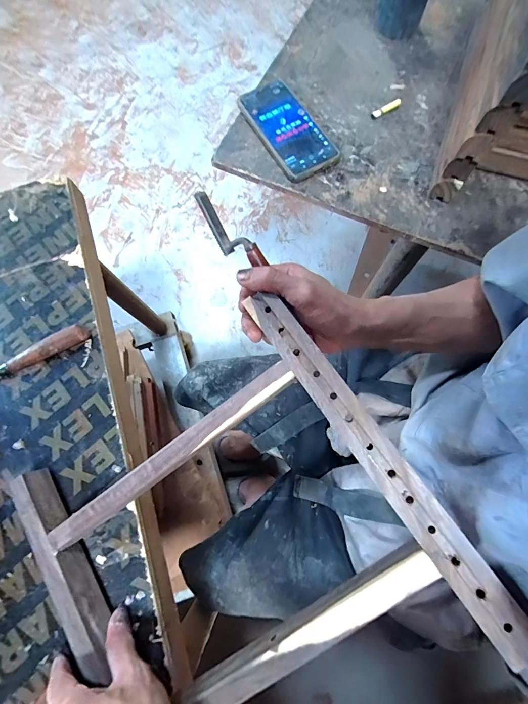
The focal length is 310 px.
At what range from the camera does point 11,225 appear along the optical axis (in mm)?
434

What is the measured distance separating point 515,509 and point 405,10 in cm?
64.9

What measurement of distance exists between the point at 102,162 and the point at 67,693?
5.216 ft

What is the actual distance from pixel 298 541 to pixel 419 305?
37.0 centimetres

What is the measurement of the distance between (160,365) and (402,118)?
78.5cm

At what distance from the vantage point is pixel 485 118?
30.8 centimetres

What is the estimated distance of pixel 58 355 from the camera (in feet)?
1.255

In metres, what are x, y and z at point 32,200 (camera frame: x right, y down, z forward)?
(-0.328, -0.214, 0.444)

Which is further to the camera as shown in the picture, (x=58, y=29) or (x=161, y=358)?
(x=58, y=29)

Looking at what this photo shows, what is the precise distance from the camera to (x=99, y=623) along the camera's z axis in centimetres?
28.9

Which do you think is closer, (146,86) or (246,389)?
(246,389)

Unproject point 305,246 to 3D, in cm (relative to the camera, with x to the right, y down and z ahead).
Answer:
(15.9, -40.1, 119.4)

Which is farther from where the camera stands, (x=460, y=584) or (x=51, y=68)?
(x=51, y=68)

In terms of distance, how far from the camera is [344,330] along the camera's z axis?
0.970 ft

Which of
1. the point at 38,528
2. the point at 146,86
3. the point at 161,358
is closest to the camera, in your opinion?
the point at 38,528

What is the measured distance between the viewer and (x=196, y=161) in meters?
1.292

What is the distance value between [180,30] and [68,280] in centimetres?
179.6

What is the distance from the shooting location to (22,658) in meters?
0.301

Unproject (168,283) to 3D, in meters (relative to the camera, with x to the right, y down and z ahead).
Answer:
(-0.360, -0.255, 1.180)

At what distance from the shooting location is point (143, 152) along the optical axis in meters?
1.324

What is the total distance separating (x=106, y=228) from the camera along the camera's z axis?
4.043 ft

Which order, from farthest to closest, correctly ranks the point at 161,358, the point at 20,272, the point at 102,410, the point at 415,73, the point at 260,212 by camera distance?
the point at 260,212
the point at 161,358
the point at 415,73
the point at 20,272
the point at 102,410

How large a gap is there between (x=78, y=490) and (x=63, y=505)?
0.72 inches
